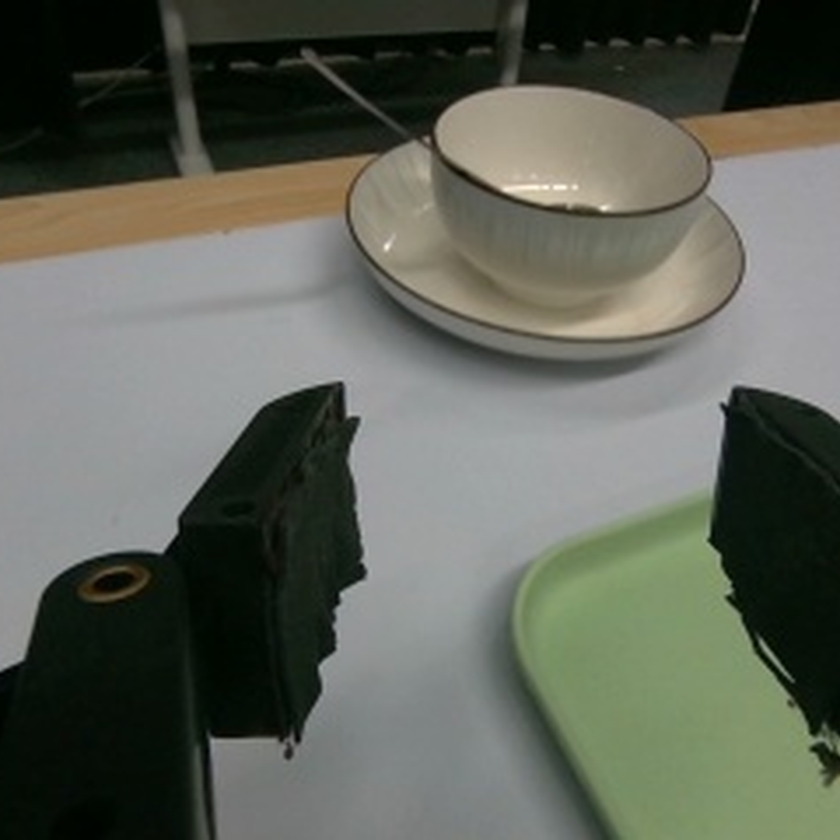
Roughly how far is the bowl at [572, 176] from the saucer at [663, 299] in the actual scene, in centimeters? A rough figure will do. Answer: They're about 7 centimeters apart.
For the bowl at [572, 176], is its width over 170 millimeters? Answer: no
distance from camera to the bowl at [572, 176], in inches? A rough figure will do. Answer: Estimated at 14 inches.
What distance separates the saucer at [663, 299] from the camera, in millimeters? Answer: I'd estimate 339 millimeters.
